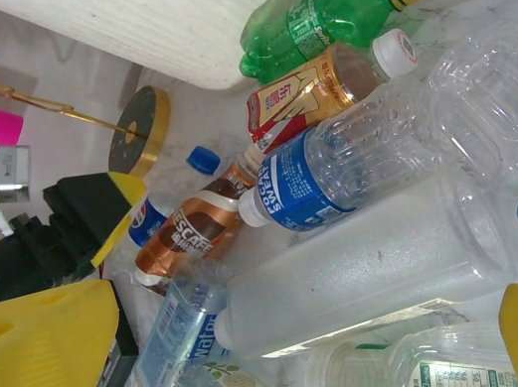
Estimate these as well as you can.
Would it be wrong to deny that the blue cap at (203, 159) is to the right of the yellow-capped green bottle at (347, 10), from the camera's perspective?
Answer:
no
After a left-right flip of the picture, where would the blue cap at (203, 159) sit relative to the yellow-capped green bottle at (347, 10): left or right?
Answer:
right
